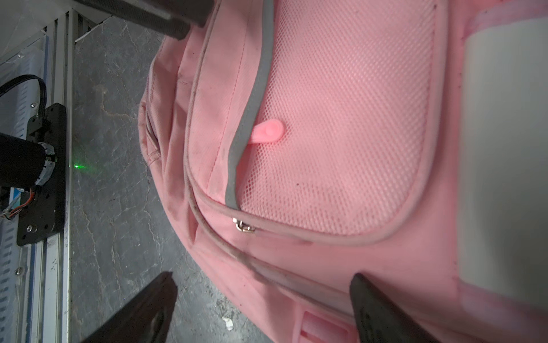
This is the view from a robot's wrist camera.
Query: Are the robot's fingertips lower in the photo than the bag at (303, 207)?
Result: Yes.
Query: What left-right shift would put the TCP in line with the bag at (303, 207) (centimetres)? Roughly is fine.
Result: Right 2 cm.
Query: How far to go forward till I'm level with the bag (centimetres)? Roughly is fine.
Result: 2 cm.
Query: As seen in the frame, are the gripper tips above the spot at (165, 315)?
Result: Yes.
